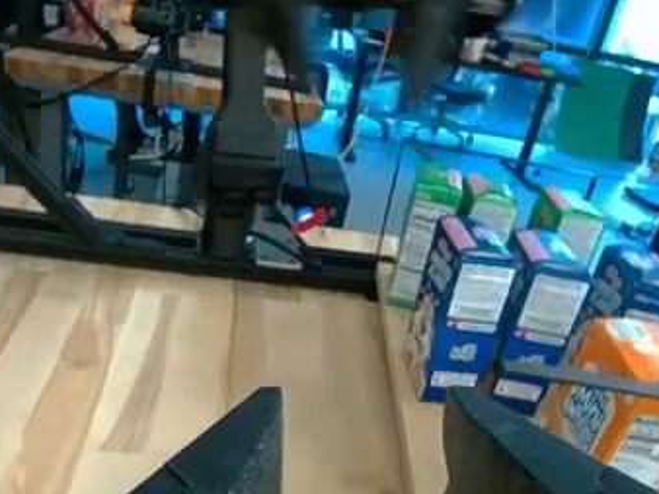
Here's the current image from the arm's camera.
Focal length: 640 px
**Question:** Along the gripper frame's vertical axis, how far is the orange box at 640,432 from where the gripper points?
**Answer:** 117 mm down.

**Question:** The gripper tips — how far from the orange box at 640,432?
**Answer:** 271 mm.

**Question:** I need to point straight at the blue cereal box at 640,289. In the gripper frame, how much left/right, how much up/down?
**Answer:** 212 mm to the right, then 85 mm down.

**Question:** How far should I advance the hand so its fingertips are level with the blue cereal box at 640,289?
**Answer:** 322 mm.

